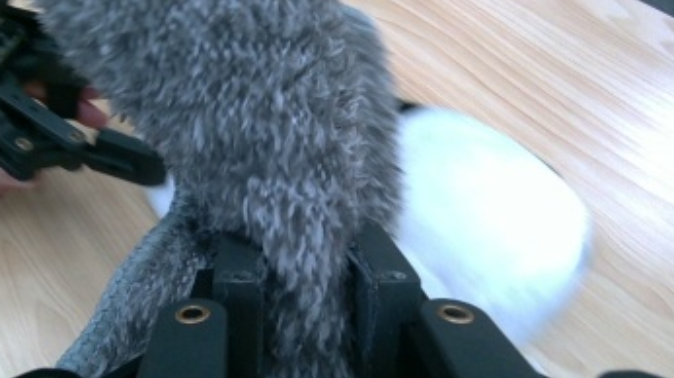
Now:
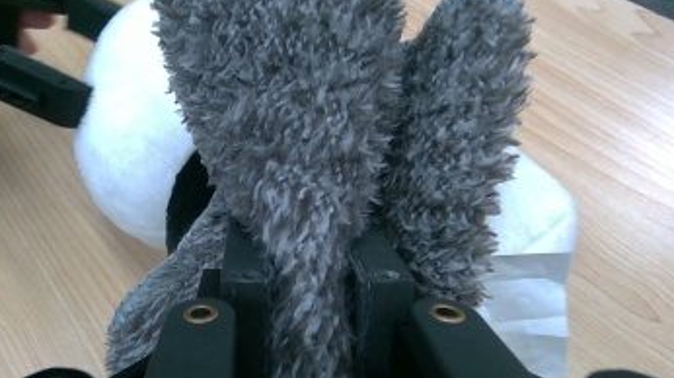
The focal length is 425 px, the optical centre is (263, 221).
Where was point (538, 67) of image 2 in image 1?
[569, 76]
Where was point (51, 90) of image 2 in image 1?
moved
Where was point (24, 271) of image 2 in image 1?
[89, 259]
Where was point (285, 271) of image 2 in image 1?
moved
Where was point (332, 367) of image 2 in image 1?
moved
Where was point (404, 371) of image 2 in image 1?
on the gripper
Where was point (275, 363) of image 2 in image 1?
moved
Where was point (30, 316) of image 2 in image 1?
[97, 300]
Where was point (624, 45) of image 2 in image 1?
[653, 56]
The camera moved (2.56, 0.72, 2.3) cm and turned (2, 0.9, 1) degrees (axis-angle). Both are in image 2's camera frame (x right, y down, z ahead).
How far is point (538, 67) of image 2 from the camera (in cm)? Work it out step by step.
Same point in image 1: (569, 76)
Lens distortion: small
With the camera's turn undone = (569, 76) rotated by (-2, -0.9, -1) degrees = (553, 89)
Parallax in y = 89 - 67 = 22 px
Pixels from centre = 89 - 221 = -132 px
Depth = (focal length * move down - pixels from centre * move ahead) / parallax = (425 * 0.72 - (-132) * 2.3) / 22 = (306 - (-303.6)) / 22 = 609.6 / 22 = 27.7 cm
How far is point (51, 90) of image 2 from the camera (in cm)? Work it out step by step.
Same point in image 1: it moved, so can't triangulate
Estimated depth: about 17.7 cm
